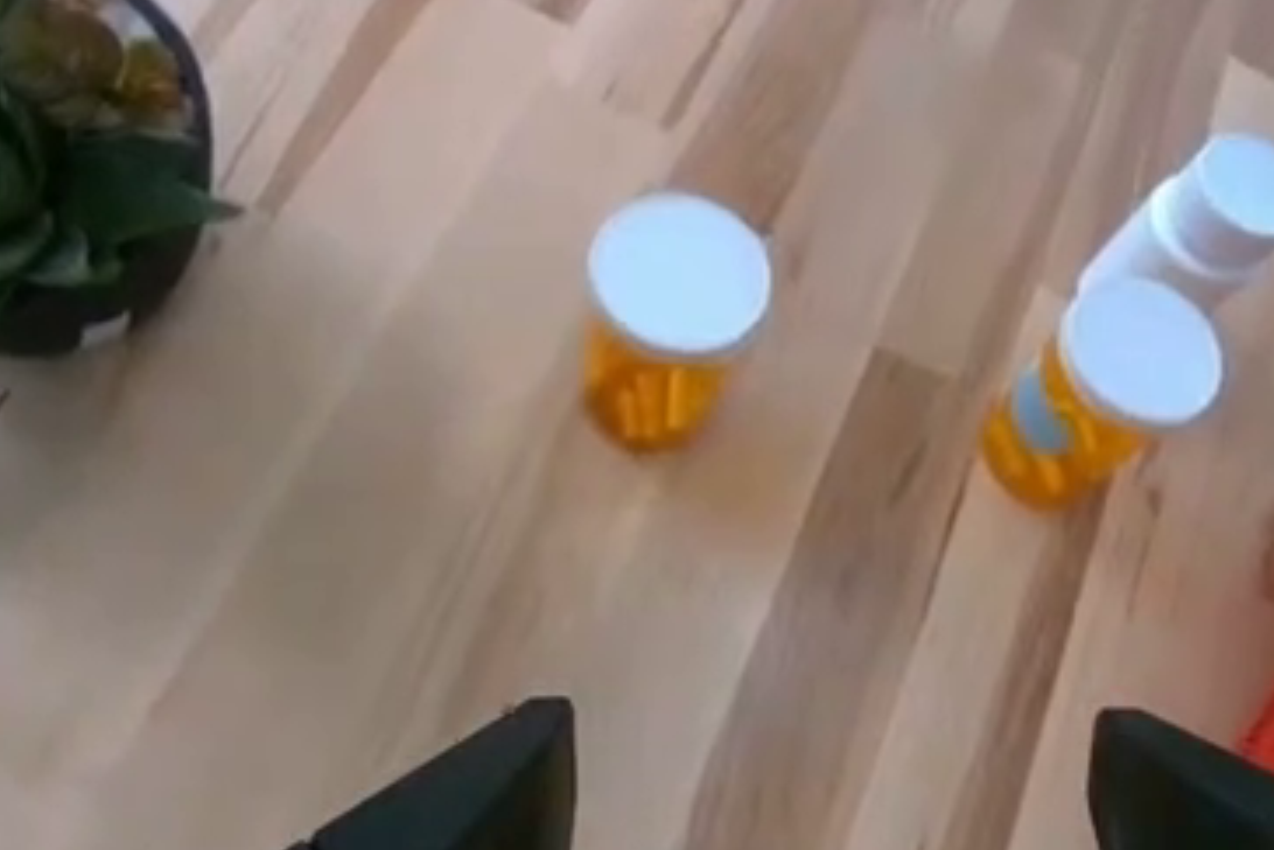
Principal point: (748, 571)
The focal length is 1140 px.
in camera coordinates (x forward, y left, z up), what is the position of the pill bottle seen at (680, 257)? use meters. 0.280, 0.016, 0.077
